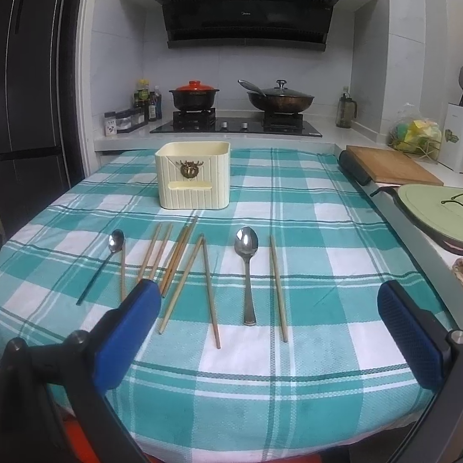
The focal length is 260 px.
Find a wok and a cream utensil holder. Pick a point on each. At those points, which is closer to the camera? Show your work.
Wok: at (280, 100), depth ≈ 107.1 cm
Cream utensil holder: at (192, 172), depth ≈ 52.2 cm
Compare the depths: 52.2 < 107.1
Closer to the camera: cream utensil holder
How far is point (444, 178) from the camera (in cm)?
71.0
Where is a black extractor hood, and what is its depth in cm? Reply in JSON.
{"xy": [242, 12], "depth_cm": 105.9}
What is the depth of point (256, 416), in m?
0.194
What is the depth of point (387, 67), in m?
0.912
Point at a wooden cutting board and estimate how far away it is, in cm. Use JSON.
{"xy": [385, 166], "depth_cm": 66.0}
